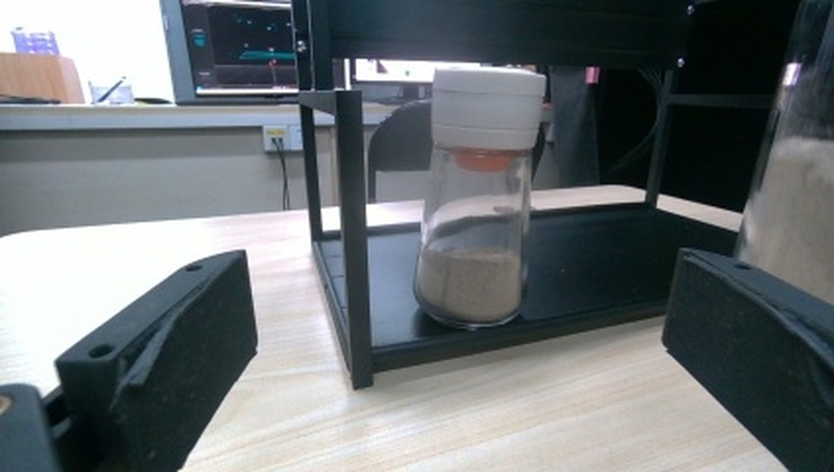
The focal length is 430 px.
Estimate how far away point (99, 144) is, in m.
1.39
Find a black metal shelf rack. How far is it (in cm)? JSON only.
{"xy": [602, 248], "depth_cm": 44.5}
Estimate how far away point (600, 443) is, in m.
0.21
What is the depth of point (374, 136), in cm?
114.5
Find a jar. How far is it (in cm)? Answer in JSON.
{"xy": [488, 97], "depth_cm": 24.4}
